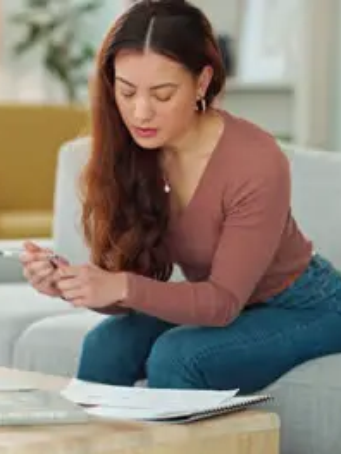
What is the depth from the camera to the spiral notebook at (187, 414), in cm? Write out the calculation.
Edge pixels: (84, 408), (270, 399)
True span parallel to the image plane: about 25.9 cm
Span in pixels = sqrt((270 - 84)^2 + (408 - 399)^2) = 186 px
Focal length: about 1580 px
Depth = focal length * true span / span in pixels = 1580 * 25.9 / 186 = 220.0 cm
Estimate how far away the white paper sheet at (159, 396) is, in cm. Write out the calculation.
Edge pixels: (60, 391), (223, 402)
True span parallel to the image plane: about 23.7 cm
Span in pixels = sqrt((223 - 60)^2 + (402 - 391)^2) = 163 px
Depth = focal length * true span / span in pixels = 1580 * 23.7 / 163 = 229.7 cm
